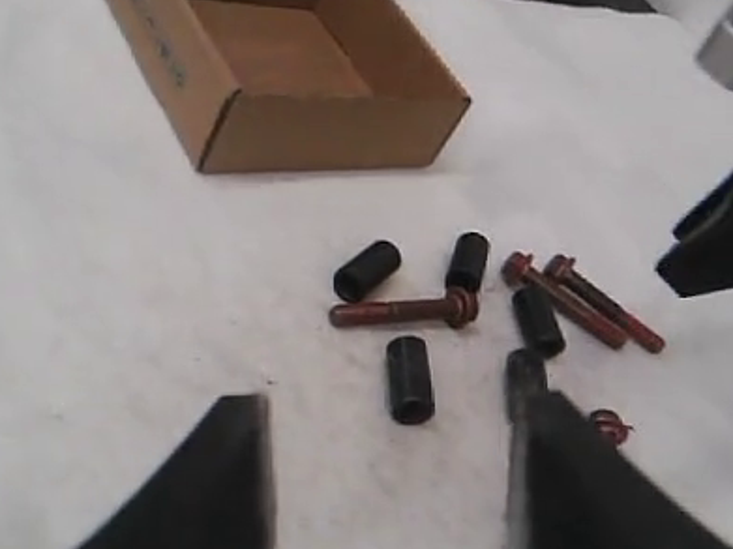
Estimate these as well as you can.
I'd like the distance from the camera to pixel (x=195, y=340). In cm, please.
36.5 cm
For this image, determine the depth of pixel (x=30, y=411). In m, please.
0.315 m
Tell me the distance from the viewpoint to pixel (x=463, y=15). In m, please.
0.687 m
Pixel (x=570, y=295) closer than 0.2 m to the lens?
no
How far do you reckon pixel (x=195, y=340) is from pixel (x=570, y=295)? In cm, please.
20.4 cm
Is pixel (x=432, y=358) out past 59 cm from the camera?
no
